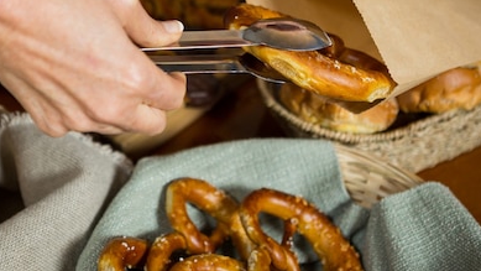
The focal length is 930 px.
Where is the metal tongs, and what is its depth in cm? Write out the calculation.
Pixel: (231, 45)
Opposite edges: (152, 60), (328, 37)
Size in pixels = √((328 - 152)² + (60 - 37)²) = 177 px
True size ≈ 12.5 cm
Depth = focal length · true size / size in pixels = 930 · 12.5 / 177 = 65.7 cm
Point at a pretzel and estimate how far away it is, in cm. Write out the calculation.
Pixel: (319, 63)
Opposite edges: (224, 19), (388, 94)
Size in pixels = √((388 - 224)² + (94 - 19)²) = 180 px
True size ≈ 13.1 cm
Depth = focal length · true size / size in pixels = 930 · 13.1 / 180 = 67.7 cm
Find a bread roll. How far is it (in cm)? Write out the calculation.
Pixel: (338, 111)
Opposite edges: (280, 100), (392, 123)
Size in pixels = √((392 - 280)² + (123 - 100)²) = 114 px
True size ≈ 9.5 cm
Depth = focal length · true size / size in pixels = 930 · 9.5 / 114 = 77.5 cm
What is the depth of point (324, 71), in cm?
66.6
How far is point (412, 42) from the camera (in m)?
0.709
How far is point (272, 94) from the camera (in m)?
0.803
